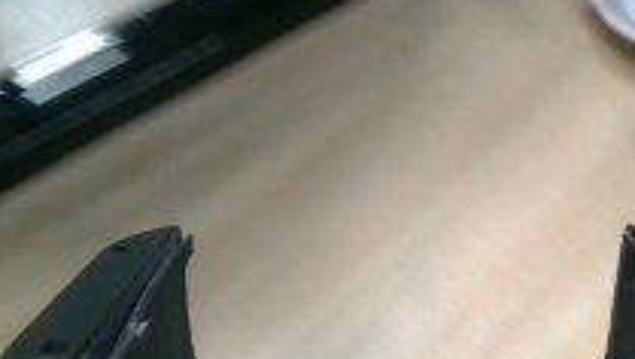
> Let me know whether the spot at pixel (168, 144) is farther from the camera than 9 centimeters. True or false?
True
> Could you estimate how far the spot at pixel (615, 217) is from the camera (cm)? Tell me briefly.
The distance from the camera to the spot at pixel (615, 217) is 18.0 centimeters.
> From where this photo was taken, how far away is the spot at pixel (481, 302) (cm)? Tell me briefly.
Seen from the camera, the spot at pixel (481, 302) lies at a depth of 16.2 centimeters.
